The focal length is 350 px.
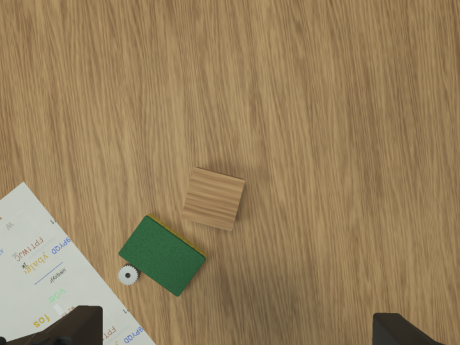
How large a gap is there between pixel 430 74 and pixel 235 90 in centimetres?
24.3

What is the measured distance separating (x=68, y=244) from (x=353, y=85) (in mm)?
407

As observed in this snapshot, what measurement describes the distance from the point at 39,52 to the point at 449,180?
53.5 centimetres

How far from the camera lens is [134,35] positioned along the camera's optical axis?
430 millimetres

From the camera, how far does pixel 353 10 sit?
1.408ft

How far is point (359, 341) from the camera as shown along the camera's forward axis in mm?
435

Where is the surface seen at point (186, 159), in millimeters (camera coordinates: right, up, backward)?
(-54, 16, -432)

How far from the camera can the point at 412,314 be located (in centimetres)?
43.5

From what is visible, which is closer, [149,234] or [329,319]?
[149,234]

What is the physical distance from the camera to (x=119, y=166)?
43.2 centimetres

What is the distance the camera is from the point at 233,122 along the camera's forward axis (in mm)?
431

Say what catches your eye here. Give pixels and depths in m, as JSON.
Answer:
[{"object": "sponge", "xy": [163, 254], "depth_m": 0.408}, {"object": "cube", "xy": [213, 199], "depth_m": 0.375}, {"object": "gear", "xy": [128, 276], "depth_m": 0.424}]

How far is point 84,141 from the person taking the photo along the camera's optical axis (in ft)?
1.42

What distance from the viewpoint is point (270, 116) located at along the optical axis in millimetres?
431

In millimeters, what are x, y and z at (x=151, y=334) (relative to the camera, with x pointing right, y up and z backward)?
(-98, -203, -435)

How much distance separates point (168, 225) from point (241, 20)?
26.9 centimetres
